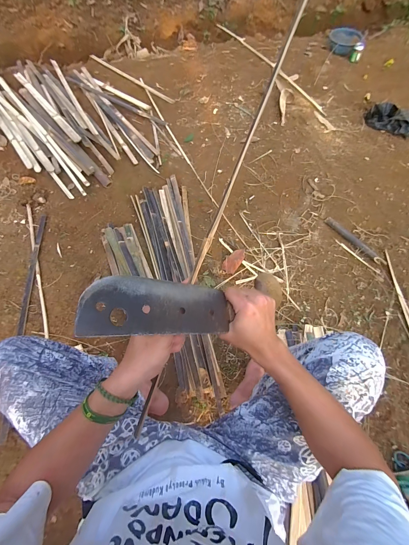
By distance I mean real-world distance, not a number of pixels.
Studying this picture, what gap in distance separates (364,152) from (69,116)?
1706mm

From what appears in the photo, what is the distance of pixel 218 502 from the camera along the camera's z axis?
0.36m

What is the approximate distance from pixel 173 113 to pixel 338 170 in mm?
1035

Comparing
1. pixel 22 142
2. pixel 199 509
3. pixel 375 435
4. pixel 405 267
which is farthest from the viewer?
pixel 22 142

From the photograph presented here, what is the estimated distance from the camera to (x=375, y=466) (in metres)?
0.32

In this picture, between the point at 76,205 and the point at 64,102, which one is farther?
the point at 64,102

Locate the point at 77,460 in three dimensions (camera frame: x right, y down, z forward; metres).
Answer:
(-0.177, 0.262, 0.326)

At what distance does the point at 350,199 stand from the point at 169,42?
2131 mm

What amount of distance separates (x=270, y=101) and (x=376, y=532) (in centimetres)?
190.9

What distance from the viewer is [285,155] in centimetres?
135.8

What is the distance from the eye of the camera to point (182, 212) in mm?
1125

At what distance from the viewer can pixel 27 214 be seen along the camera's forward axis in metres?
1.09

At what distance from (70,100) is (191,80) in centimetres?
77.4

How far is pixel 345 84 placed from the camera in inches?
65.12

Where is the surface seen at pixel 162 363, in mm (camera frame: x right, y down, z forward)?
(-56, 121, 314)

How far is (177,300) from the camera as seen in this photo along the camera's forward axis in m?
0.32

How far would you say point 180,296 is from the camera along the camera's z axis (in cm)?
32.4

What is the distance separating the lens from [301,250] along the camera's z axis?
3.677 feet

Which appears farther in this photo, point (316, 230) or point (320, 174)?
point (320, 174)

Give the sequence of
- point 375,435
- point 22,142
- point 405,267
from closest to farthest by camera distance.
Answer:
point 375,435 < point 405,267 < point 22,142

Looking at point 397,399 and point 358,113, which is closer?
point 397,399

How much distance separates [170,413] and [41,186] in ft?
3.95

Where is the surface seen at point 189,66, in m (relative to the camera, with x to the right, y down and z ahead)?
(-0.101, -1.401, 1.630)
